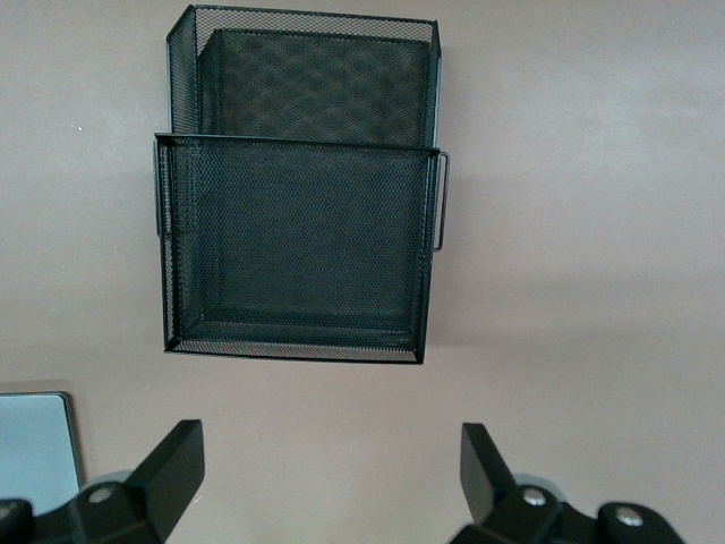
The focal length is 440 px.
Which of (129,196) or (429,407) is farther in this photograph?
(429,407)

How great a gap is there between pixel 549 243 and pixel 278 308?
0.350 meters

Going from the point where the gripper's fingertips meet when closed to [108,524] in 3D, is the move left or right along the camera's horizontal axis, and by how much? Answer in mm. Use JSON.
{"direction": "left", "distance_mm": 46}

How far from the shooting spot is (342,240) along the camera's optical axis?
53.6cm

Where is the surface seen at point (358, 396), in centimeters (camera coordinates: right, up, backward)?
(-0.9, -16.3, -58.3)

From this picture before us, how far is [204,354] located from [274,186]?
21.7 cm

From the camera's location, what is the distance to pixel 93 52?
0.500 m

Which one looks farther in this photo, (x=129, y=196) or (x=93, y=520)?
(x=129, y=196)

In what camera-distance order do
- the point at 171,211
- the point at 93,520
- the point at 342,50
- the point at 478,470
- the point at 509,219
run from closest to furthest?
the point at 93,520, the point at 478,470, the point at 171,211, the point at 342,50, the point at 509,219

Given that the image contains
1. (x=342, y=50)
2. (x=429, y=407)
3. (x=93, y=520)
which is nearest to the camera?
(x=93, y=520)

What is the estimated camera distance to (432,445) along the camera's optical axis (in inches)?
23.52

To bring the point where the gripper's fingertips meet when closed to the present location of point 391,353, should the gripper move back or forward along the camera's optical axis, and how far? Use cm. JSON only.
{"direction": "forward", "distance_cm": 26.0}

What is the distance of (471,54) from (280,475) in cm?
59.4

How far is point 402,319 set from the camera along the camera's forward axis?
0.553 meters

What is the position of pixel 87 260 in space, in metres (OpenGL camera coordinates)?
(-0.348, 0.017, -0.545)

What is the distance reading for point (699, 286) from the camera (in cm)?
55.8

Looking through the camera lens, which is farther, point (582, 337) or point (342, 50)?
point (582, 337)

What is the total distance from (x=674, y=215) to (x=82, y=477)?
858 mm

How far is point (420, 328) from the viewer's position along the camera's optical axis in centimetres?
42.4

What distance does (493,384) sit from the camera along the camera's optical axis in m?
0.581

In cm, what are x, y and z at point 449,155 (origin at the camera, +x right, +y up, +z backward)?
(9.8, 13.7, -51.0)

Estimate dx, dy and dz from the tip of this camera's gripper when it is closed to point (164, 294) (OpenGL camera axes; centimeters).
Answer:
(-17.6, 4.1, -24.3)

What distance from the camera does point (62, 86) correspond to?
506mm

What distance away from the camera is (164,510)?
0.121 metres

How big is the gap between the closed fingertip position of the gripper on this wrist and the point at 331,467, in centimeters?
48.7

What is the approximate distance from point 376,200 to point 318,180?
7.3 centimetres

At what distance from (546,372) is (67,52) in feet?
2.305
